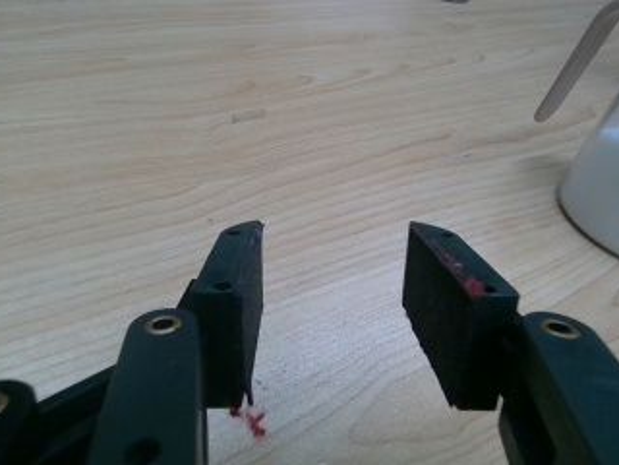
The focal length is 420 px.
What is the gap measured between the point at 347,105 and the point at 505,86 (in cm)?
13.8

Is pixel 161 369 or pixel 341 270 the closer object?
pixel 161 369

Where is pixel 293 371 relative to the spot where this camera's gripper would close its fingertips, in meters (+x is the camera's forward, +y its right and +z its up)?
(0.026, -0.011, -0.038)

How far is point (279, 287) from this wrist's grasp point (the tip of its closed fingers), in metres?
0.054

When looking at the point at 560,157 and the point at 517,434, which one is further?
the point at 560,157

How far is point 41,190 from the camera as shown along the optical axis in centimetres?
18.6

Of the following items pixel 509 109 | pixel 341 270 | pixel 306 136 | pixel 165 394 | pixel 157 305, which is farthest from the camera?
pixel 509 109

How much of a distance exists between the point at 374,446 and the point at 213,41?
1.006 ft

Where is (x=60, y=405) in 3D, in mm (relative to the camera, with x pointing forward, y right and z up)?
(59, -36, -25)

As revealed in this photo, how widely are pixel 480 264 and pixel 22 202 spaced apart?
7.40 inches

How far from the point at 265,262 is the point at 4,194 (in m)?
0.122

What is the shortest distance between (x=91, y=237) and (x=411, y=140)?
18.0cm

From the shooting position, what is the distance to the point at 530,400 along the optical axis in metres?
0.065

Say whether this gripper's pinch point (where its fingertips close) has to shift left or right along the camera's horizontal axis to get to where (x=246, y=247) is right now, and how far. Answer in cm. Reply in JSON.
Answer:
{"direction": "left", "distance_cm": 1.9}

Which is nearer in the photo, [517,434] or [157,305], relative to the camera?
[517,434]

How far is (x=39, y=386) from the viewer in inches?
4.94

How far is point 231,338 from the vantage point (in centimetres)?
7.4

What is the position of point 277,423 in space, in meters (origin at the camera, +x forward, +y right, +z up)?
(0.127, -0.010, -0.058)

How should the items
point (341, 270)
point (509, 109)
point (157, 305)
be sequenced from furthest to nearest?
1. point (509, 109)
2. point (341, 270)
3. point (157, 305)

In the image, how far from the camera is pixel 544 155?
0.841 feet

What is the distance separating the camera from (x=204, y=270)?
3.11 inches

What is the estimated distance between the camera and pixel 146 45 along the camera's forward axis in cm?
30.6

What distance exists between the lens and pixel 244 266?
82mm

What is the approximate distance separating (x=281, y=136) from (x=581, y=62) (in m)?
0.153

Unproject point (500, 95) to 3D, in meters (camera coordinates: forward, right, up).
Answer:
(0.310, 0.138, 0.100)

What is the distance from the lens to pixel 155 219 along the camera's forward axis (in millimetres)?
181

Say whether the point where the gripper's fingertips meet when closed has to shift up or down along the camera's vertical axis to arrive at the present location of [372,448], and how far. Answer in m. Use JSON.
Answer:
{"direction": "down", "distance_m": 0.057}
